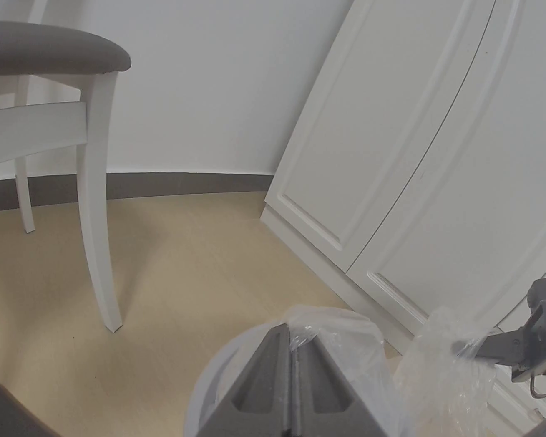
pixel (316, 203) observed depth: 66 centimeters.
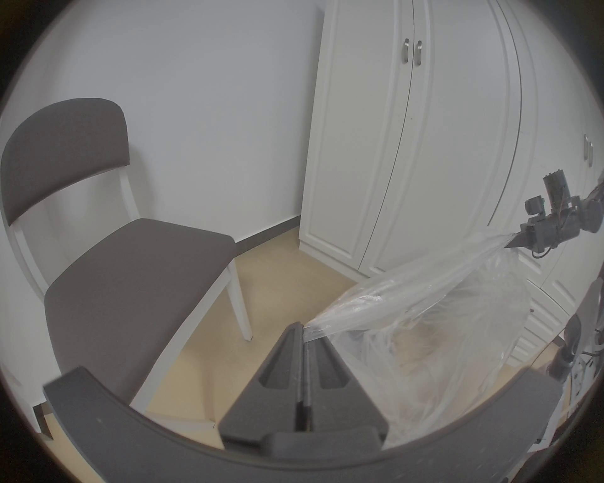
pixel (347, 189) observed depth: 67 centimeters.
